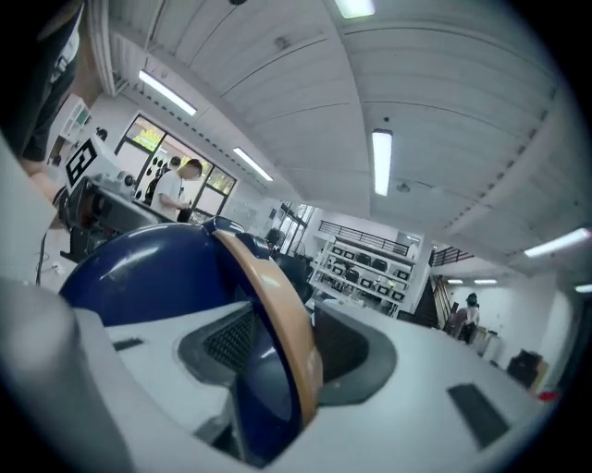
Q: In this picture, how far from the camera is the point at (400, 135)?
a: 0.74 metres
b: 1.16 metres
A: b
Q: Is the point at (327, 190) less than 1.5 metres out from the lens?
a: Yes
b: No
A: b
Q: Which is the closer of the two, the point at (182, 147) or the point at (241, 185)?
a: the point at (241, 185)
b: the point at (182, 147)
A: b
